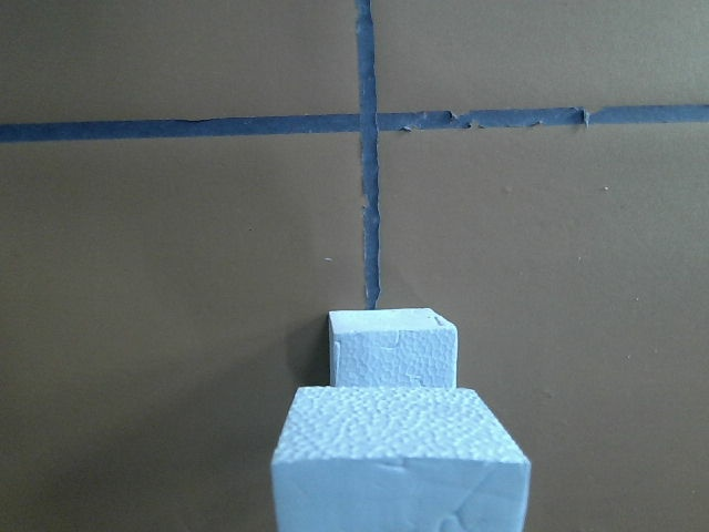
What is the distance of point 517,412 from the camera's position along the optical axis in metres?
0.315

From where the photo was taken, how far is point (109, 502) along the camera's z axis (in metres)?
0.303

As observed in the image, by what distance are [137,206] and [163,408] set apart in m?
0.117

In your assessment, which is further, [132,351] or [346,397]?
[132,351]

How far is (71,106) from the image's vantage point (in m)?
0.280

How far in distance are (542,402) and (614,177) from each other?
0.141 m

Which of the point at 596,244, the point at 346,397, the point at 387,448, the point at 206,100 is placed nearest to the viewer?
the point at 387,448

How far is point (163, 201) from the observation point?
0.288 m

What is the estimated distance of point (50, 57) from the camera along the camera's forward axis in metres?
0.277

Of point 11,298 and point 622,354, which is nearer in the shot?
point 11,298

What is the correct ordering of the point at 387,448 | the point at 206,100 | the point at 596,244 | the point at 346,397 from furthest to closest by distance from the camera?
the point at 596,244, the point at 206,100, the point at 346,397, the point at 387,448

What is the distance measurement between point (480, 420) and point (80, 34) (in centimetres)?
28.3

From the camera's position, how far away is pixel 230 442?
304mm

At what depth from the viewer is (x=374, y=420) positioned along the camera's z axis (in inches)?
5.35

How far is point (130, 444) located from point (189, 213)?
0.459 ft

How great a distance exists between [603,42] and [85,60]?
0.950ft

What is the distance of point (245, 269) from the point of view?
0.968 feet

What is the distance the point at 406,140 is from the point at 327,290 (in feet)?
0.319

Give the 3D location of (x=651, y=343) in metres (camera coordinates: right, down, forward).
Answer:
(0.182, 0.045, 0.316)

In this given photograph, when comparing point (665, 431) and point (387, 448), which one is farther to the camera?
point (665, 431)

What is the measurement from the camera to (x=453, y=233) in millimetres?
301

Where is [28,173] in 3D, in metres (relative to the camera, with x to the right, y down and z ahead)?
(-0.179, -0.053, 0.282)

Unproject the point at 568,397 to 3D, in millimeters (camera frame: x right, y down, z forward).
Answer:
(131, 79, 316)
